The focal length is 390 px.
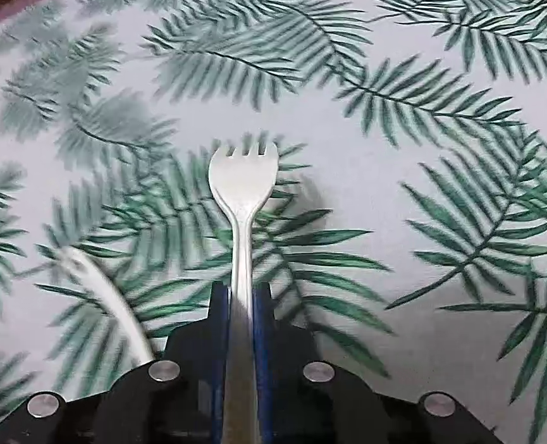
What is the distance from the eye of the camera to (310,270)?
167 mm

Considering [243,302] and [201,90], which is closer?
[243,302]

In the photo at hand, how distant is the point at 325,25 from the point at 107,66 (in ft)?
0.64

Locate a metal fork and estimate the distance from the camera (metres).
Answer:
(244, 188), 0.134 metres

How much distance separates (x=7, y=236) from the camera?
223mm

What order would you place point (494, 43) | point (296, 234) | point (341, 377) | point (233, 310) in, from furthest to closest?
point (494, 43)
point (296, 234)
point (233, 310)
point (341, 377)

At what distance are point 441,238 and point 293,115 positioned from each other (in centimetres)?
11.0

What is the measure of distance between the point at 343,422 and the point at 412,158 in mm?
147

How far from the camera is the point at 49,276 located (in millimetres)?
196

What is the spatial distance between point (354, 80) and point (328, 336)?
6.03 inches

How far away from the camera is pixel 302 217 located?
0.18 m

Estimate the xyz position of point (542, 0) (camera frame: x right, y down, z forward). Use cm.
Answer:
(23.8, -18.3, 23.5)

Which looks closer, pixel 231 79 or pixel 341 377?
pixel 341 377

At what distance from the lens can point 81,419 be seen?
68 millimetres

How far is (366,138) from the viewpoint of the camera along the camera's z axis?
0.649ft

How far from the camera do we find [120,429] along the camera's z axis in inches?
2.42

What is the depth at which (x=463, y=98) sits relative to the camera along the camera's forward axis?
19.7cm

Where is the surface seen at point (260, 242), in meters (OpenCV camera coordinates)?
(-0.006, 0.009, 0.180)
